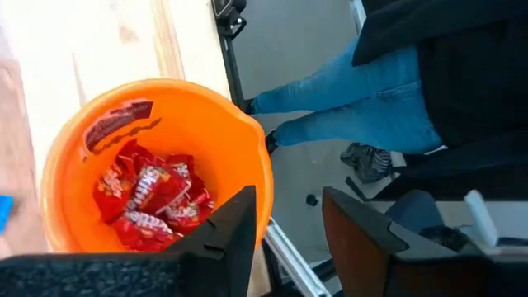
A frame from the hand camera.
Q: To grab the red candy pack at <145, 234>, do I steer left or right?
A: left
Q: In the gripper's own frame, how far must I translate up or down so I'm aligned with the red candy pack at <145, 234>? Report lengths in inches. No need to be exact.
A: down 4
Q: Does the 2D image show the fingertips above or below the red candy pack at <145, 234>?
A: above
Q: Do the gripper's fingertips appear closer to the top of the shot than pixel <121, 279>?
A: yes
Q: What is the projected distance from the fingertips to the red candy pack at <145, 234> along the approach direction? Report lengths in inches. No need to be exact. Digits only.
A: 5
